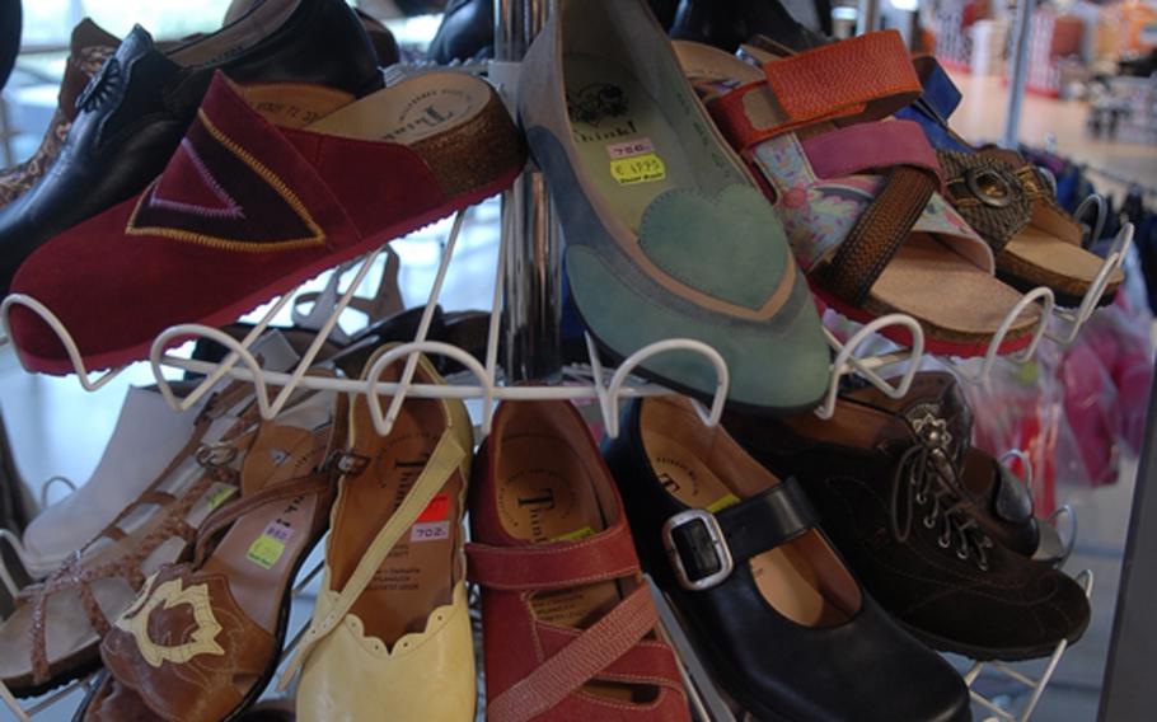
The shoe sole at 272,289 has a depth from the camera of 0.628 m.
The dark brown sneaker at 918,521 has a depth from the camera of 0.713 m.
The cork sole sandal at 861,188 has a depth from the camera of 0.648 m.
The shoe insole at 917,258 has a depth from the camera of 0.690 m.
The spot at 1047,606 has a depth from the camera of 0.703 m.
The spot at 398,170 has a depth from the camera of 0.652 m.
